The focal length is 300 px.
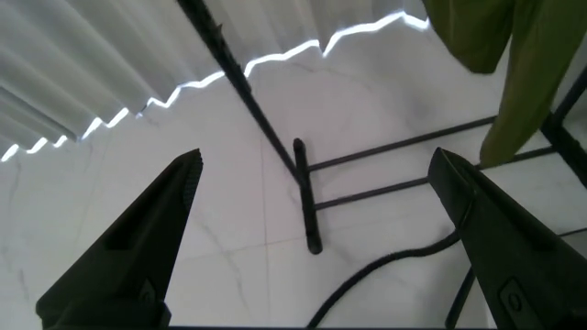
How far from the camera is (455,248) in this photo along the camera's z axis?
2.450 feet

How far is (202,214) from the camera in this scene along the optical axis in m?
1.04

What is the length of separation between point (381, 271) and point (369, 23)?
3.309 feet

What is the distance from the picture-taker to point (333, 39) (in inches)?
50.60

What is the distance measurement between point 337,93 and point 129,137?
972 mm

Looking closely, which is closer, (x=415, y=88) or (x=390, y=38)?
(x=415, y=88)

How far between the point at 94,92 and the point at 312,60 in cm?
99.3

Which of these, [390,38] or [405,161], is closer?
[405,161]

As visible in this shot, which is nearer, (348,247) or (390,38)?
(348,247)

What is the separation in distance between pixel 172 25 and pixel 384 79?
0.85m

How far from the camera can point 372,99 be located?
1.08 m

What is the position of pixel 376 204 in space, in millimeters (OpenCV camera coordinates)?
(245, 114, 870)

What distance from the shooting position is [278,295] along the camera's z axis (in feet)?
2.69

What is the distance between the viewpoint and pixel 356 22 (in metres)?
1.27

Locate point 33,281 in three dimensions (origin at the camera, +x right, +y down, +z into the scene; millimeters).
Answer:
(-970, 438, 1113)

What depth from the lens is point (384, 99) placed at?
1064mm

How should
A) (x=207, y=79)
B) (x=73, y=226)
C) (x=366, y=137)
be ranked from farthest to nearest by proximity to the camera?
(x=207, y=79), (x=73, y=226), (x=366, y=137)

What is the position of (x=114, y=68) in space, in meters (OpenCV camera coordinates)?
(-0.761, -0.417, 1.273)

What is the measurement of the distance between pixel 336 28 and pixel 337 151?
1.973 ft

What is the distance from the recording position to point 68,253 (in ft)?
3.73

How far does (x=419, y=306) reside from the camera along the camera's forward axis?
0.71m

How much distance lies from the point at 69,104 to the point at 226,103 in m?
0.75

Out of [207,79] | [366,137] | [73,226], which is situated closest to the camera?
[366,137]
